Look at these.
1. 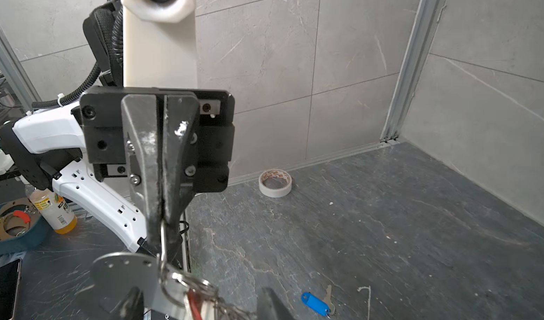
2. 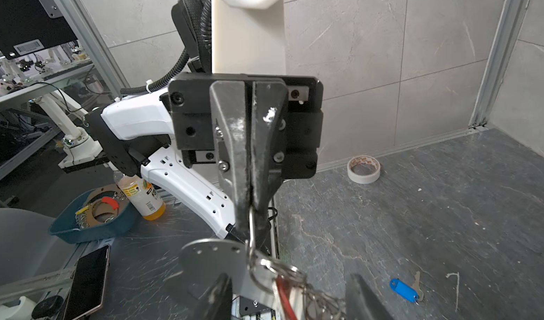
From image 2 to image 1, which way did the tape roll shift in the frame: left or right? left
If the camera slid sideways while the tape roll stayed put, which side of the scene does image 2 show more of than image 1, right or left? left
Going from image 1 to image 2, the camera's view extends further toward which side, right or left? left
